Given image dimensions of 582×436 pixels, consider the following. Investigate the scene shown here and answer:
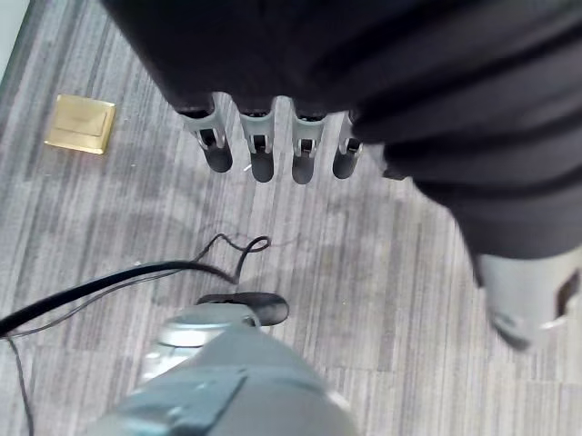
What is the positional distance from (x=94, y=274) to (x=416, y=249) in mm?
719

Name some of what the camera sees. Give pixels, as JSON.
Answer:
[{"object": "small brass floor plate", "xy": [83, 123]}]

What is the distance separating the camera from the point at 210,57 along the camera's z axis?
70 millimetres

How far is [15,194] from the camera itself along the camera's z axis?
23.75 inches

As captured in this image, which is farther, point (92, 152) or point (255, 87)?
point (92, 152)

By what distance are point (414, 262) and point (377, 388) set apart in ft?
0.967

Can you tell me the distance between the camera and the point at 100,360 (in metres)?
0.599

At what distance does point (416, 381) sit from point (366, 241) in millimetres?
339

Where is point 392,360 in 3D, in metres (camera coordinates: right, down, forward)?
(0.210, 0.284, 0.640)

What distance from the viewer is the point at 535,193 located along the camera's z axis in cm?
7.5

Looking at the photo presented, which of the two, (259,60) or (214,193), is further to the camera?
(214,193)

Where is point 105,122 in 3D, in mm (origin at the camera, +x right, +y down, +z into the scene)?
(-428, -249, 616)

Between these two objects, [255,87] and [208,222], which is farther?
[208,222]

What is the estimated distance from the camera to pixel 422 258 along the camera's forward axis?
25.99 inches

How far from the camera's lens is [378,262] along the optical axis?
651mm

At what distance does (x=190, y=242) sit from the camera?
24.48 inches

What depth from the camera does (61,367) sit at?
59.1 cm

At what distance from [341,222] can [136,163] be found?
479mm
